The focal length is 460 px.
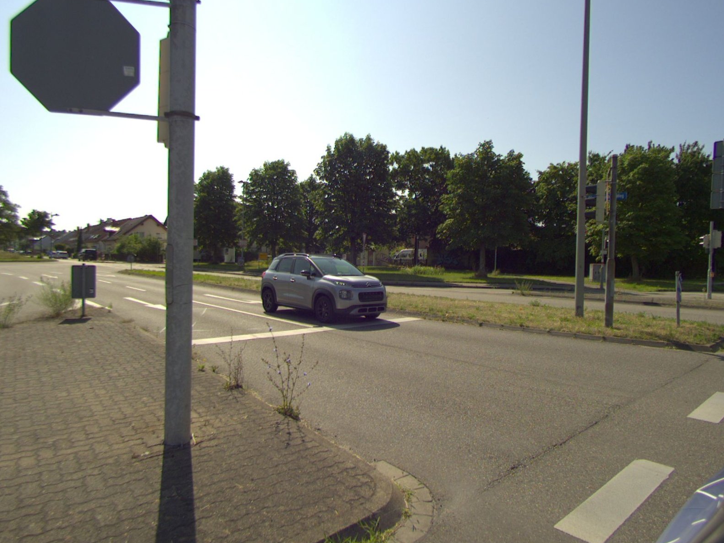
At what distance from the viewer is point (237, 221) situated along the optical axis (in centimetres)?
4569

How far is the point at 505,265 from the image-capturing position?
5608cm

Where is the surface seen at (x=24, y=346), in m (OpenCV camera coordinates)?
(-5.18, 1.11, 6.81)

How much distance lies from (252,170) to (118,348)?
40905 millimetres

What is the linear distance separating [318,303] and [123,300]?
8037 mm

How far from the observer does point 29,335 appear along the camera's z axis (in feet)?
25.7

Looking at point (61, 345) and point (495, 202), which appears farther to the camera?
point (495, 202)

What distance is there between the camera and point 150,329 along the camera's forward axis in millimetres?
9175

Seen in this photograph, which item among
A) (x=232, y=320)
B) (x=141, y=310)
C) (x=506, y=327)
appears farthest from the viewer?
(x=141, y=310)

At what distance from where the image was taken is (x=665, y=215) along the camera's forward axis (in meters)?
34.7

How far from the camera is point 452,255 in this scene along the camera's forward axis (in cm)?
5119

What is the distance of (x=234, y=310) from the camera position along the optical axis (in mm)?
12794

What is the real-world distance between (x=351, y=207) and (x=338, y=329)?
30145mm

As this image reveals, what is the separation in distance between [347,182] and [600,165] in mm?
24671

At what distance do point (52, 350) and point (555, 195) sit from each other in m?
48.1

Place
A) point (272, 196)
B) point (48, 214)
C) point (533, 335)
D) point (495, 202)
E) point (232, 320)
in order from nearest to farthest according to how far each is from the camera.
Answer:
point (533, 335) < point (232, 320) < point (495, 202) < point (272, 196) < point (48, 214)

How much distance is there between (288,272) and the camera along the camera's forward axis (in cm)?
1221

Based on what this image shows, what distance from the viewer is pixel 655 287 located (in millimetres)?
28375

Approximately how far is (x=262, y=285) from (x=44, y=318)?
529cm

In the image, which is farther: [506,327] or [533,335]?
[506,327]

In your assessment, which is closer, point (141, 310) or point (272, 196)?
point (141, 310)

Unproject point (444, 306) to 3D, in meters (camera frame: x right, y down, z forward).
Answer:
(2.35, 0.96, 13.23)

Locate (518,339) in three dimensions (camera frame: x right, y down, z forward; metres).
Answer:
(2.94, 1.23, 8.72)
